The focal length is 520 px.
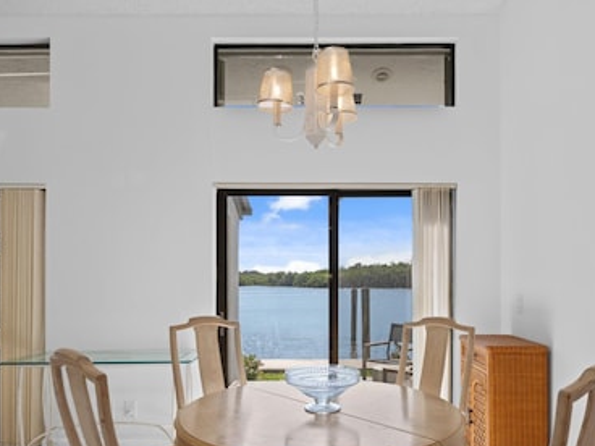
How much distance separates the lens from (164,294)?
393cm

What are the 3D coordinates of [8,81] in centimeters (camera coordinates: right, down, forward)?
(-222, -108, 421)

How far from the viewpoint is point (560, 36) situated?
9.83 ft

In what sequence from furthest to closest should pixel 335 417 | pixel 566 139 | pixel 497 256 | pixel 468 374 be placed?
pixel 497 256 > pixel 566 139 > pixel 468 374 > pixel 335 417

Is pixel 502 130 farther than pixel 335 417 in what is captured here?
Yes

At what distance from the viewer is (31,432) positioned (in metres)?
3.85

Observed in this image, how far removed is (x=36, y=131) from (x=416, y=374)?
3.46 meters

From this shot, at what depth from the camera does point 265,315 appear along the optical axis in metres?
4.17

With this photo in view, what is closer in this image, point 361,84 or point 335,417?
point 335,417

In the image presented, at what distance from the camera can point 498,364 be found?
294cm

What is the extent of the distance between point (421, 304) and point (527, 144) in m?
1.39

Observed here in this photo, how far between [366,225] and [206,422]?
2.61 m

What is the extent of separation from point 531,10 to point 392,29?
102cm

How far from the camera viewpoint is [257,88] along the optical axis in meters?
4.10

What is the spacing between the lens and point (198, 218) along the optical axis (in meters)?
3.99

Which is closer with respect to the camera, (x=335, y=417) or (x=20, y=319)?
(x=335, y=417)

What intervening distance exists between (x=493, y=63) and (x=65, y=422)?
3.76 metres

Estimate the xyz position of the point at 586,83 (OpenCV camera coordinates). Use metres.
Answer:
(1.50, -0.72, 2.69)

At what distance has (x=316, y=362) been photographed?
13.3ft

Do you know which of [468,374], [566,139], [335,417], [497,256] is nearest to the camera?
[335,417]

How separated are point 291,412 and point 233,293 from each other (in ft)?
7.51

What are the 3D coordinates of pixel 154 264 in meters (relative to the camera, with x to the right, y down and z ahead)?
(-1.08, 0.32, 3.96)

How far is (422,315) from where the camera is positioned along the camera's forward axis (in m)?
3.91
